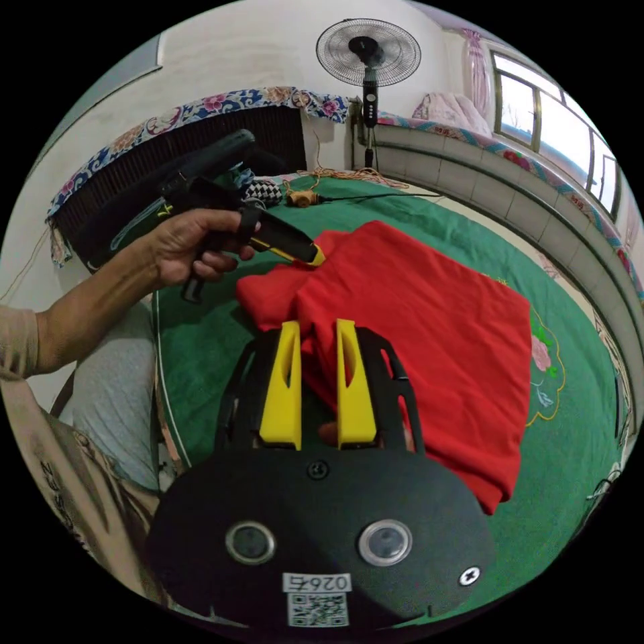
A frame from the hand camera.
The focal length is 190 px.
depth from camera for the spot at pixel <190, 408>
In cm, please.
18.1 cm
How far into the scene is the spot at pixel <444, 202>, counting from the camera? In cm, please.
53.7 cm
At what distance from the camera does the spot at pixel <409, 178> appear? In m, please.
0.987 m
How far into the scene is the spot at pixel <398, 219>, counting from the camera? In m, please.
0.460 m
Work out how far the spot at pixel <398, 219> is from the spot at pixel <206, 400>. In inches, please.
23.3 in
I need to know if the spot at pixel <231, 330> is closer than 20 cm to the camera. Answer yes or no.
no
